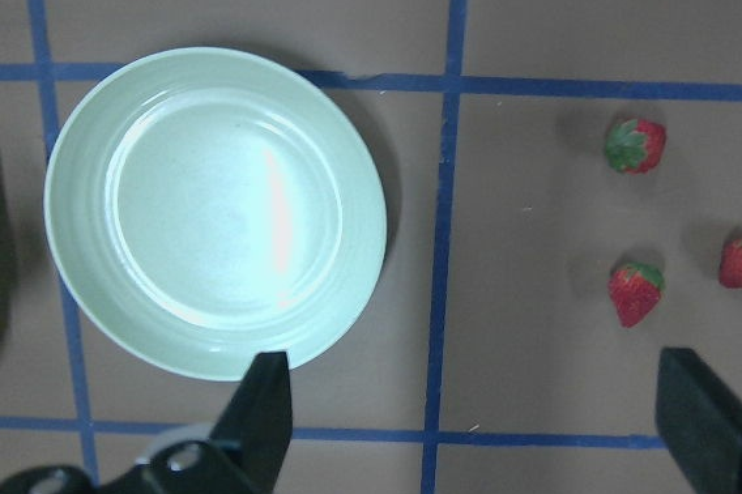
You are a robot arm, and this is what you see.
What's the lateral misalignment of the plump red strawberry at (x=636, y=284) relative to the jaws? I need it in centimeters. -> Right: 10.8 cm
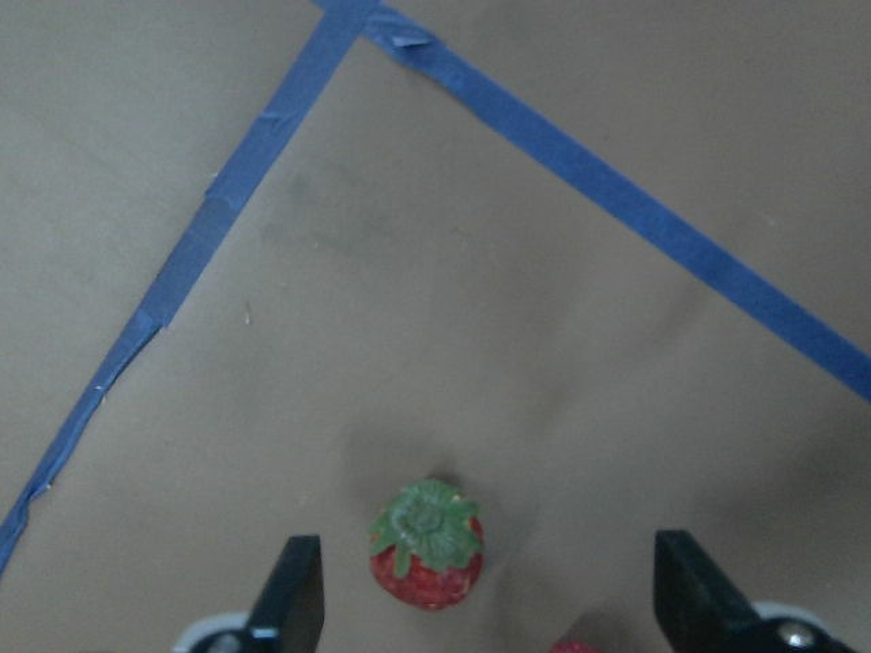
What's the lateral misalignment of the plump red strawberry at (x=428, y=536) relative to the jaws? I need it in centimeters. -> Left: 1.5 cm
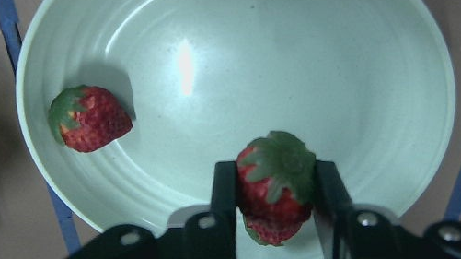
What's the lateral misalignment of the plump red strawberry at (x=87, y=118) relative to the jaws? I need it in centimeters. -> Left: 8.3 cm
